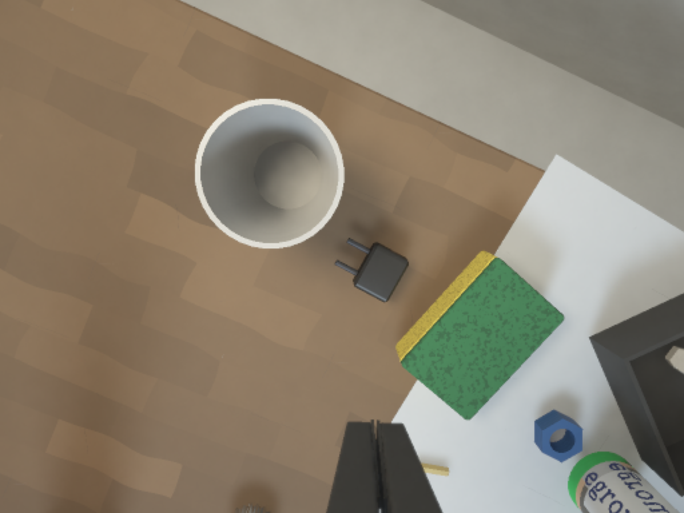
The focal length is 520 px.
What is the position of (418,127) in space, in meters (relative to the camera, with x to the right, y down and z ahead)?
(0.058, -0.097, 0.389)

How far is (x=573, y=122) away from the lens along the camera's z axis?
3.313 ft

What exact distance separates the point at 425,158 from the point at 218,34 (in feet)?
0.584

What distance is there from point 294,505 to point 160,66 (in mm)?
363

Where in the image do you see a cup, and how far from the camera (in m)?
(269,173), 0.389 m

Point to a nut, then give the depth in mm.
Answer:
(565, 442), 421 mm

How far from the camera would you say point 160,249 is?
15.77 inches

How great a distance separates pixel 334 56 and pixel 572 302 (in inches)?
29.09

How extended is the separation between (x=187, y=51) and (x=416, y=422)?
1.107 feet

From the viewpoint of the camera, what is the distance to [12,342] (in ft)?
1.347

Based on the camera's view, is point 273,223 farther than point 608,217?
No

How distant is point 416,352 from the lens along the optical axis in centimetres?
37.3

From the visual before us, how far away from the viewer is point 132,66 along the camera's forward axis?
1.245 feet

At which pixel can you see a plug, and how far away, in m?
[377,270], 0.385 m

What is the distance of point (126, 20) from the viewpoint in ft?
1.229

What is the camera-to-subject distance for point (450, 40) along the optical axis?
0.984 metres

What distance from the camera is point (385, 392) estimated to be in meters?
0.420

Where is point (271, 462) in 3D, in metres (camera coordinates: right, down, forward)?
(-0.057, 0.168, 0.429)

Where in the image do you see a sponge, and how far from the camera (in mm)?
(477, 334), 371 mm
